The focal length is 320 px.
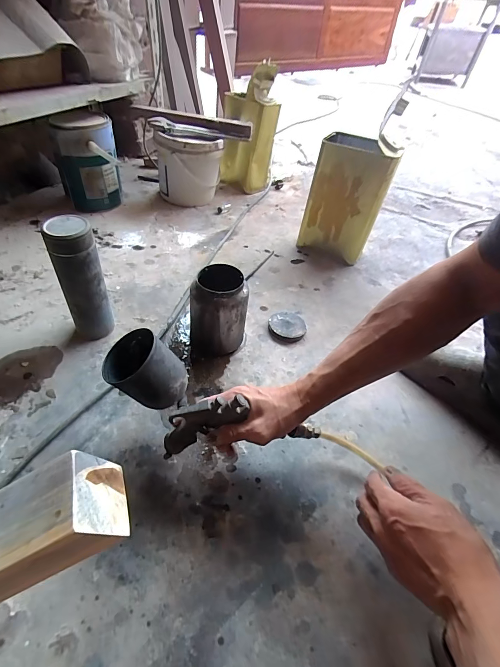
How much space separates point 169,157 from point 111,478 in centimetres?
94.3

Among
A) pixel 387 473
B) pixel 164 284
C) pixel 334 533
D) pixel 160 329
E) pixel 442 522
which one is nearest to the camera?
pixel 442 522

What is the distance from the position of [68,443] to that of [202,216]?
2.452 ft

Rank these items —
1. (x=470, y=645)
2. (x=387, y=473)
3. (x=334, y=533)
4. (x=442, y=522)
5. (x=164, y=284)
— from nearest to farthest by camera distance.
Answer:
(x=470, y=645) → (x=442, y=522) → (x=387, y=473) → (x=334, y=533) → (x=164, y=284)

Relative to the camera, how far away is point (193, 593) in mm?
355

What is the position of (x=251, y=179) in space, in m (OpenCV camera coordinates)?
(-0.008, -0.528, 1.115)

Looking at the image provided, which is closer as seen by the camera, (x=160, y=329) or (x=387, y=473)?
(x=387, y=473)

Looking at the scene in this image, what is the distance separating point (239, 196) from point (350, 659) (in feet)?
3.730

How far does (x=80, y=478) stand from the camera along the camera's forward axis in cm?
15.3

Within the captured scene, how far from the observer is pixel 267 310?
27.74 inches

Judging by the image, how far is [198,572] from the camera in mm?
369

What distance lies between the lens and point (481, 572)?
256 millimetres

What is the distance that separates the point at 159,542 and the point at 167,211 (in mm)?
876

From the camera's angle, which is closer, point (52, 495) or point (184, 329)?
point (52, 495)

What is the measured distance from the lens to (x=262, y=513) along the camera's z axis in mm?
422

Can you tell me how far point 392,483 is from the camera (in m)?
0.350

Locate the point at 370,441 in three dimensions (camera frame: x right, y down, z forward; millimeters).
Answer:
(180, 165, 519)

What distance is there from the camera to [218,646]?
0.329 m

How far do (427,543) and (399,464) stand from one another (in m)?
0.234

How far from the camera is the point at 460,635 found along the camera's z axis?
23.5 centimetres

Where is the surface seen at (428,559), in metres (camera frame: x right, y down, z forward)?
(0.141, 0.182, 0.276)

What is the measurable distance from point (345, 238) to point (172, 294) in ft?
1.509

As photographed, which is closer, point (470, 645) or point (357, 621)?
point (470, 645)
